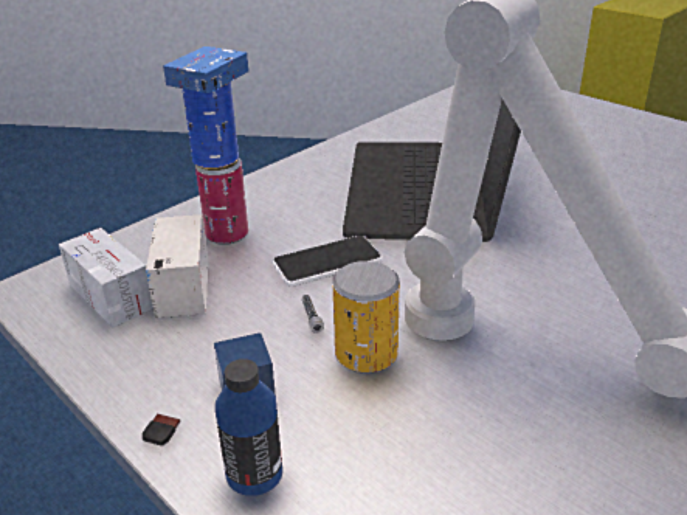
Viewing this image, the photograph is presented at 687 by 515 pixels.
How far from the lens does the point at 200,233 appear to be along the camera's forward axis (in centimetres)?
95.2

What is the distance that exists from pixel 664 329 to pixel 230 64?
0.599 metres

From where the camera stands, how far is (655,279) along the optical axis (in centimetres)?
72.9

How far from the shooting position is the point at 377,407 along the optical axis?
0.788 metres

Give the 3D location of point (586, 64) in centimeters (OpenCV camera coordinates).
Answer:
(88.1, -70.2, 267.3)

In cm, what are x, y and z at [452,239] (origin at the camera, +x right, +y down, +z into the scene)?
(12.0, -2.0, 81.3)

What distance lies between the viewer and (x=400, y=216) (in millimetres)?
1102

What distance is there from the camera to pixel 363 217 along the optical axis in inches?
43.32

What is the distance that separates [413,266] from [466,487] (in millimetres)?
256

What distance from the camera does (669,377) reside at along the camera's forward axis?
29.54 inches

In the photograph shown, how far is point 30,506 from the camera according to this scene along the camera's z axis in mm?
1815

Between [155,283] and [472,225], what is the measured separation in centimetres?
39.1

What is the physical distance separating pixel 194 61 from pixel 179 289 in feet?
0.980

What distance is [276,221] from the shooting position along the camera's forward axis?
1122 mm

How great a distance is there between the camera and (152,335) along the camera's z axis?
89.4cm

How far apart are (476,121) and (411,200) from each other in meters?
0.418

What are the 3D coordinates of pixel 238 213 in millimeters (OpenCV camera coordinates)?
(-153, -65, 1046)
